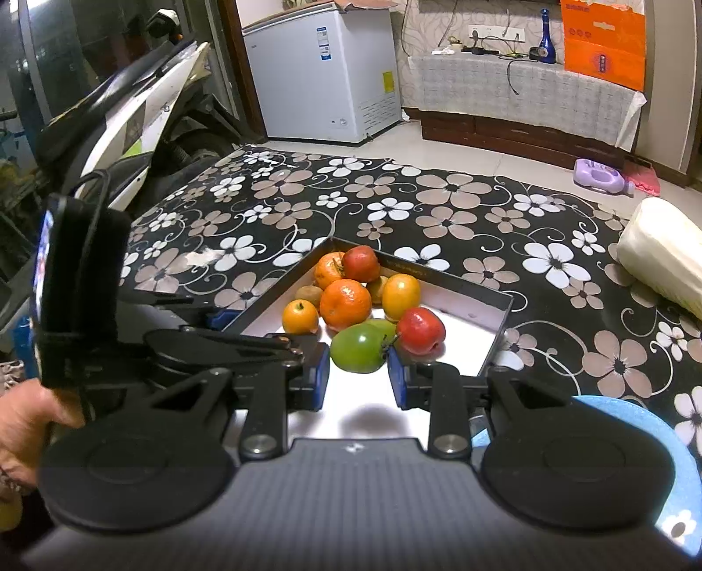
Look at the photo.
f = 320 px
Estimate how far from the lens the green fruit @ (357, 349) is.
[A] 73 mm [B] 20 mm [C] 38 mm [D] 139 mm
D
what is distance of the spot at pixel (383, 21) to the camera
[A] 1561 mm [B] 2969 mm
A
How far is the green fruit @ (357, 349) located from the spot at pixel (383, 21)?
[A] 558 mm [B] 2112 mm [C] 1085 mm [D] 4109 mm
B
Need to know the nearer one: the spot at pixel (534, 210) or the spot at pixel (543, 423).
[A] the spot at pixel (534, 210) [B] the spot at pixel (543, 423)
B
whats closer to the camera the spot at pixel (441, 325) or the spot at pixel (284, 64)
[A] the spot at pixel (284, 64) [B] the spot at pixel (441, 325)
B
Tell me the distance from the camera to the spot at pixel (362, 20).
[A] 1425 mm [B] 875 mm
A
